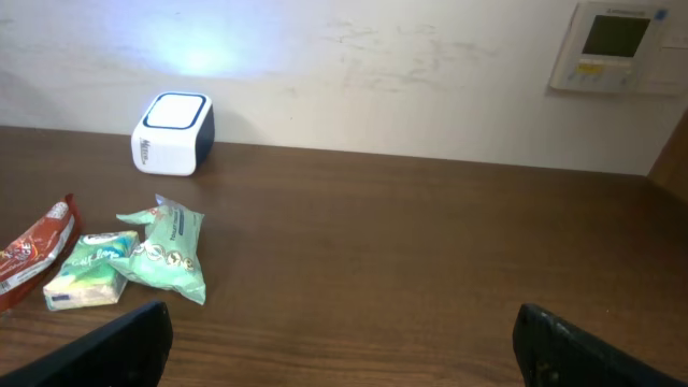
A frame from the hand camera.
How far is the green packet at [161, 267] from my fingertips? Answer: 25.5 centimeters.
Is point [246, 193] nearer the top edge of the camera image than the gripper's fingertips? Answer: Yes.
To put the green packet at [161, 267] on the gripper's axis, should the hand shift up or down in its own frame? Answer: Down.
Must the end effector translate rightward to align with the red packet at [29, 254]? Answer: No.
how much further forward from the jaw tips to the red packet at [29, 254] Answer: 18.1 centimeters.
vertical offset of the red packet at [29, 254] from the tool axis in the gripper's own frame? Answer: 10.6 centimeters down.
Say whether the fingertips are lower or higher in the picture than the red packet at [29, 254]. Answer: Lower.
